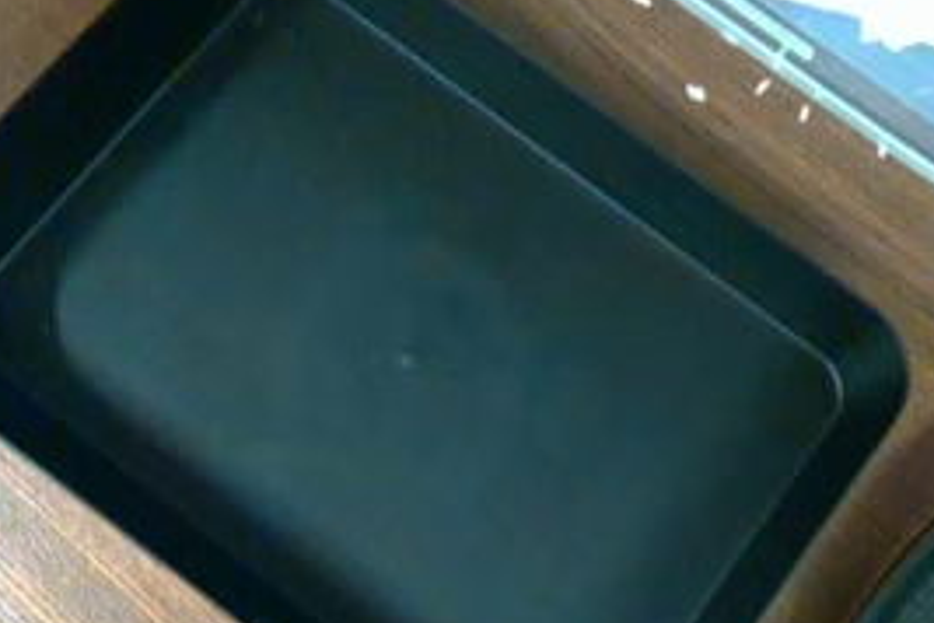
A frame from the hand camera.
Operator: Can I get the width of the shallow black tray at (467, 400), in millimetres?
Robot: I'd estimate 198 millimetres.
